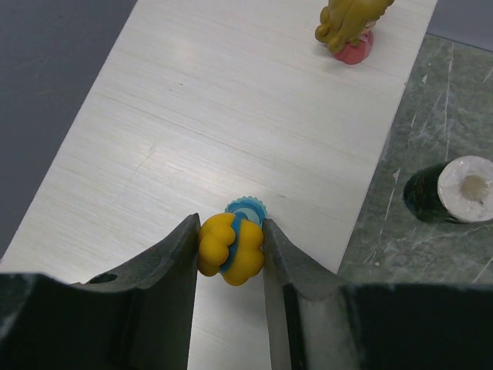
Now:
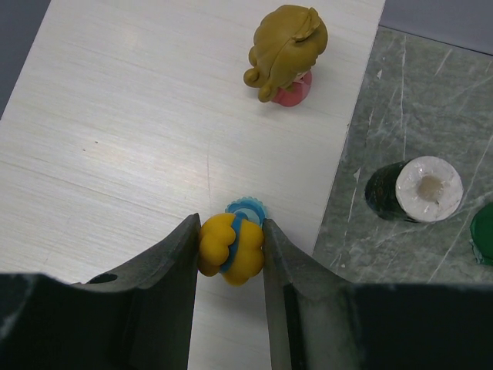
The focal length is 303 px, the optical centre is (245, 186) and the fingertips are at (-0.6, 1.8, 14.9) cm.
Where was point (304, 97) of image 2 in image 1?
[365, 57]
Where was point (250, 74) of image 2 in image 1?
[322, 28]
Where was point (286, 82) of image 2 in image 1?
[355, 33]
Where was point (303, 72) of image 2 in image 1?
[371, 24]
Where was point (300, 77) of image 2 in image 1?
[366, 32]
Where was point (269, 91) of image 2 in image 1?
[339, 41]
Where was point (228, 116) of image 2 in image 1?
[295, 69]
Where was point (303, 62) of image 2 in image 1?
[373, 11]
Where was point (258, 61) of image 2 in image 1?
[331, 13]
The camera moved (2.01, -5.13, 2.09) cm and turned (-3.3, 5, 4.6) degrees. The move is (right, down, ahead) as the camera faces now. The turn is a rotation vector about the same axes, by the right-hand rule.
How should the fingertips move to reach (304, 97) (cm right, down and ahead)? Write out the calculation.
In image 1: (365, 57)
Lens distortion: small
Corrected for the turn = (365, 57) rotated by (3.3, -5, -4.6) degrees = (327, 32)
Disparity in y = 32 − 97 = -65 px
Pixels from centre = 32 − 186 = -154 px
Depth = (focal length × move down − pixels from centre × move ahead) / disparity = (303 × (-5.13) − (-154) × 2.09) / (-65) = (-1554.39 − (-321.86)) / (-65) = -1232.53 / (-65) = 19.0 cm
Right of the camera = (x − centre x) × depth / focal length = (304 − 245) × 19.0 / 303 = 3.7 cm
Down from the camera = (y − centre y) × depth / focal length = (97 − 186) × 19.0 / 303 = -5.6 cm
Offset = (right, down, depth) − fingertips = (3.7, -5.6, 19.0) − (-0.6, 1.8, 14.9) = (4.3, -7.4, 4.1) cm
Between the fingers? no
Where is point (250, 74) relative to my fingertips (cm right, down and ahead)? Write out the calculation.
In image 1: (322, 28)
Lens distortion: small
Corrected for the turn = (322, 28) rotated by (3.3, -5, -4.6) degrees = (283, 3)
Disparity in y = 3 − 74 = -71 px
Pixels from centre = 3 − 186 = -183 px
Depth = (focal length × move down − pixels from centre × move ahead) / disparity = (303 × (-5.13) − (-183) × 2.09) / (-71) = (-1554.39 − (-382.47)) / (-71) = -1171.92 / (-71) = 16.5 cm
Right of the camera = (x − centre x) × depth / focal length = (250 − 245) × 16.5 / 303 = 0.3 cm
Down from the camera = (y − centre y) × depth / focal length = (74 − 186) × 16.5 / 303 = -6.1 cm
Offset = (right, down, depth) − fingertips = (0.3, -6.1, 16.5) − (-0.6, 1.8, 14.9) = (0.9, -7.9, 1.6) cm
Between the fingers? no
